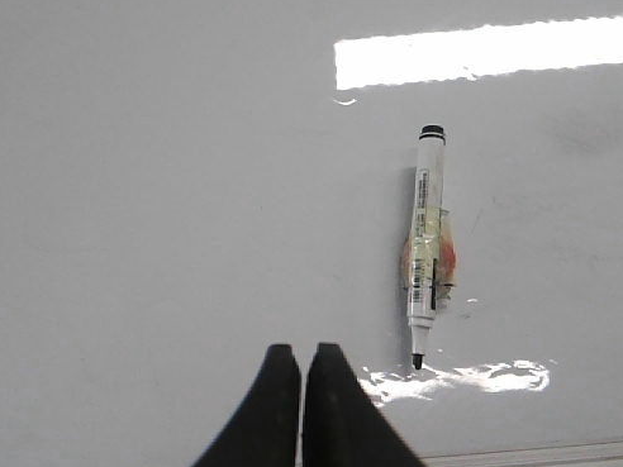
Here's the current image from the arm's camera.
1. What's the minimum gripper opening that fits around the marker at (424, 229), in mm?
~16 mm
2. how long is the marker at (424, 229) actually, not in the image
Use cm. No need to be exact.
~14 cm
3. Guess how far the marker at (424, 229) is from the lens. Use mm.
~341 mm
